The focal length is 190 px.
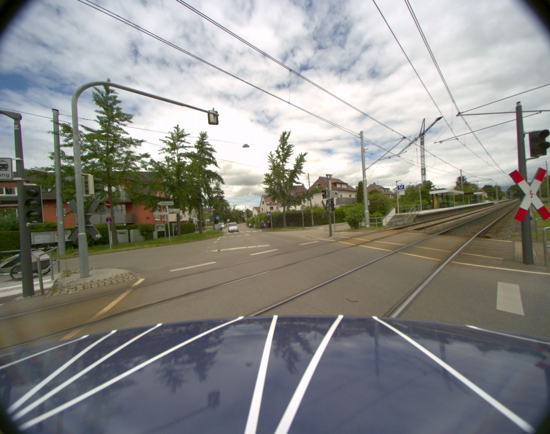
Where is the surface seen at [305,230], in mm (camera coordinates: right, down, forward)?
(3850, 1524, 25169)

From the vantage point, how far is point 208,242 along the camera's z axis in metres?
16.7

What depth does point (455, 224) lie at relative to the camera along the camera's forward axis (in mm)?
17462

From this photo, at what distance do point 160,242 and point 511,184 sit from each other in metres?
18.8

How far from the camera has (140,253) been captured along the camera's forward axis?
12144 mm

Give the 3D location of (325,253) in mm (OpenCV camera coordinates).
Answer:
(2075, 1453, 8050)

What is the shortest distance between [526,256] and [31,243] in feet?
86.1

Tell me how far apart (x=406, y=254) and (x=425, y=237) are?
4.80 metres

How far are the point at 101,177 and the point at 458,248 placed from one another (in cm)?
2118

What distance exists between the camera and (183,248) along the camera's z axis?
13705mm

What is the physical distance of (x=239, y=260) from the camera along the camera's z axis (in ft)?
25.6

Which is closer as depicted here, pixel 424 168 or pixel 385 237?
pixel 385 237

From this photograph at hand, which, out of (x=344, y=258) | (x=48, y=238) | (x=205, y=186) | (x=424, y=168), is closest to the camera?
(x=344, y=258)

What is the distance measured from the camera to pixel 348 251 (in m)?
8.26

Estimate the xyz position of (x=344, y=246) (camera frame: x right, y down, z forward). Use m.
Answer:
(3.34, 1.33, 9.38)

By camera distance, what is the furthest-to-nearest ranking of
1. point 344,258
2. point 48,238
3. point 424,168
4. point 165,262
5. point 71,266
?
1. point 424,168
2. point 48,238
3. point 71,266
4. point 165,262
5. point 344,258

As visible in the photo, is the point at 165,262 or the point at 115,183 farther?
the point at 115,183

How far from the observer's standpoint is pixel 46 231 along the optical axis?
14.6 meters

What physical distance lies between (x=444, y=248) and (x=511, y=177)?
388 cm

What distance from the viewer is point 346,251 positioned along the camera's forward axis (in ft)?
27.2

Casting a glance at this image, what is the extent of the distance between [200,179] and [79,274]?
55.3ft

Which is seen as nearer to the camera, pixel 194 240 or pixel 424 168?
pixel 194 240

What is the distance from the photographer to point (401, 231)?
15.2m
